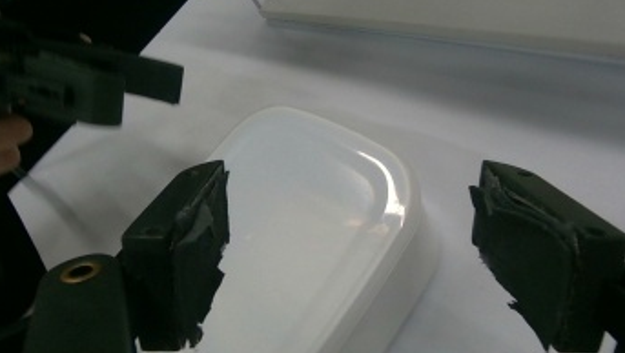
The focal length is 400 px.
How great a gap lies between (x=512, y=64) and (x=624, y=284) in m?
0.187

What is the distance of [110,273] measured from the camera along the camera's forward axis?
67 millimetres

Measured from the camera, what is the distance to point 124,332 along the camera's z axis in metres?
0.055

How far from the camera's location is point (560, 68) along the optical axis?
8.19 inches

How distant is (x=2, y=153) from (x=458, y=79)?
0.890 feet

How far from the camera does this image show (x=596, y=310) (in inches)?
2.74

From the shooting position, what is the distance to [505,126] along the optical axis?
8.17 inches

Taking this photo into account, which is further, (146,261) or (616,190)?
(616,190)

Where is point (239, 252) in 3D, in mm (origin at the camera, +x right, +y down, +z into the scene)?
(-45, 47, 248)

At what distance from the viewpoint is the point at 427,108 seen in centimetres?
23.7

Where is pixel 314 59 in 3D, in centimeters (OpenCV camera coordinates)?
(0.2, -9.3, 31.0)

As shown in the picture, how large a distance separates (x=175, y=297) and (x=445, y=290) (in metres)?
0.144

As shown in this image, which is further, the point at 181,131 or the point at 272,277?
the point at 181,131

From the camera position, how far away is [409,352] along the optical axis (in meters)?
0.177

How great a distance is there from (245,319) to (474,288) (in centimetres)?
12.3

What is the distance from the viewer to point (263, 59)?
1.127 feet

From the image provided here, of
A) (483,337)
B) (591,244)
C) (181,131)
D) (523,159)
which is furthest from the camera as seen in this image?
(181,131)
